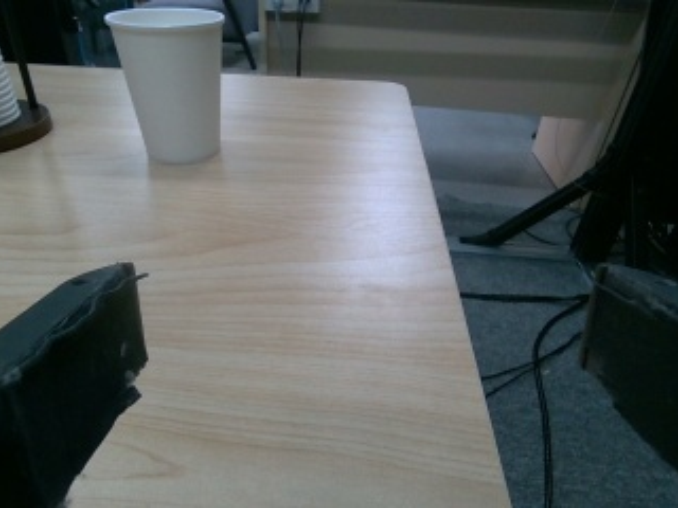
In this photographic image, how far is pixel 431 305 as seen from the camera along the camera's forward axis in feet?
0.688

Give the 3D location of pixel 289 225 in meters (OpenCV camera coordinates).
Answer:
(-0.028, -0.016, 0.260)

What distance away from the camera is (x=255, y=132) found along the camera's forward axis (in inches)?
14.98

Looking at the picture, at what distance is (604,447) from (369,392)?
3.117ft

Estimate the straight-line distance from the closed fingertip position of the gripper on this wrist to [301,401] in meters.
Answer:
0.070

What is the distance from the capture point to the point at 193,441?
147 millimetres

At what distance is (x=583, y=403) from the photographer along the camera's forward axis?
38.98 inches

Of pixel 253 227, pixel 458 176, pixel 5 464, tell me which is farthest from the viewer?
pixel 458 176

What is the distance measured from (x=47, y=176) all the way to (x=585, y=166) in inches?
70.10

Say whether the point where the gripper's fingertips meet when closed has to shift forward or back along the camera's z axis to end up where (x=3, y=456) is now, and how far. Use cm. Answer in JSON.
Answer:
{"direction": "back", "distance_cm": 5.7}

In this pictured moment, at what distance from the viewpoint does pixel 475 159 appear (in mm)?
2090

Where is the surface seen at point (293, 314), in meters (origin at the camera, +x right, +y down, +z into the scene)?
(-0.020, 0.026, 0.200)

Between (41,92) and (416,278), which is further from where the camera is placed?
(41,92)

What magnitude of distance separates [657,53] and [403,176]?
1110 millimetres

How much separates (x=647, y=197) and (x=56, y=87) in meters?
1.345

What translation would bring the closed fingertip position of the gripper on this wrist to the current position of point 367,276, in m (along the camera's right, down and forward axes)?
(0.009, 0.004, 0.112)

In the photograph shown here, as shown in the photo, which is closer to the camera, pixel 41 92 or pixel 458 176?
pixel 41 92

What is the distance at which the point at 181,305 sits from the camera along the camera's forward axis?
0.655 ft

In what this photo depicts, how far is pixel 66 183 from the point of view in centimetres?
28.8

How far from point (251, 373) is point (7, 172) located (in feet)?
0.810

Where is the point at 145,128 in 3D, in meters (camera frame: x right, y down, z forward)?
(-0.133, -0.086, 0.310)

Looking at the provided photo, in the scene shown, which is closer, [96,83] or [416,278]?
[416,278]

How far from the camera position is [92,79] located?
0.492 meters

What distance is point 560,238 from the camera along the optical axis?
152.7cm

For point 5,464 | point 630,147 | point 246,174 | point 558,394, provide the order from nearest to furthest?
point 5,464 → point 246,174 → point 558,394 → point 630,147

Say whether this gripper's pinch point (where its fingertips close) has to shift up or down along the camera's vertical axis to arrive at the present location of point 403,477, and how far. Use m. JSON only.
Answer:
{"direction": "down", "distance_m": 0.062}

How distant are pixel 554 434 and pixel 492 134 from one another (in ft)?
5.830
